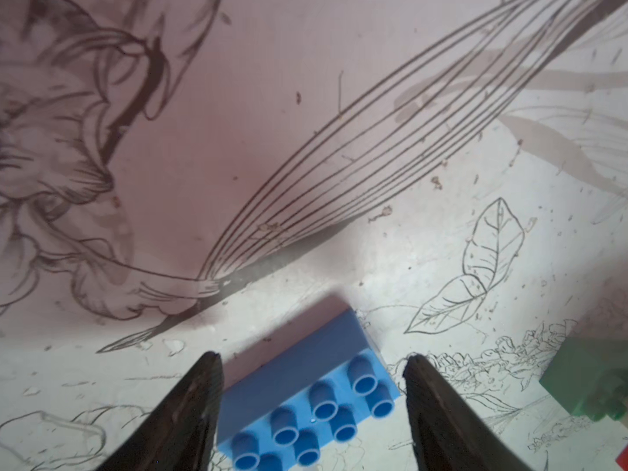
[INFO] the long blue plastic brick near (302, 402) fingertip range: 0.017 m
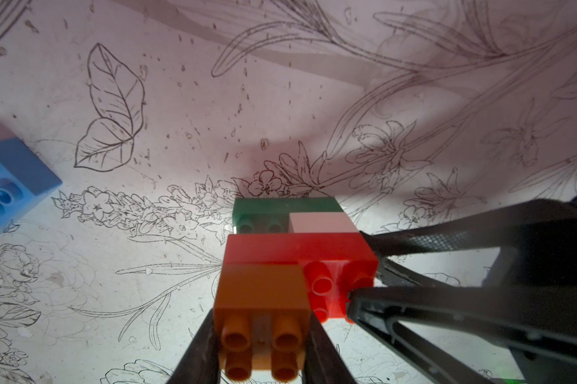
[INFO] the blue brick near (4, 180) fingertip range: 0.143 m
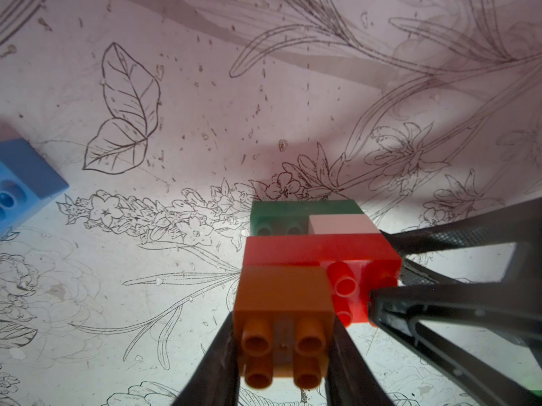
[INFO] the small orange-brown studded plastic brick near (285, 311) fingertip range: 0.029 m
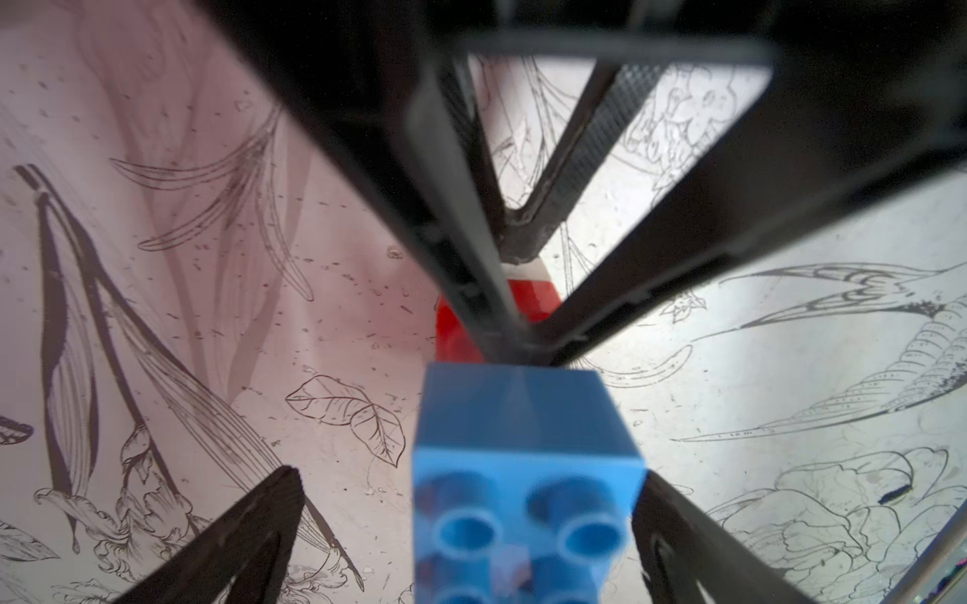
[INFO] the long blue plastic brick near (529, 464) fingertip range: 0.058 m
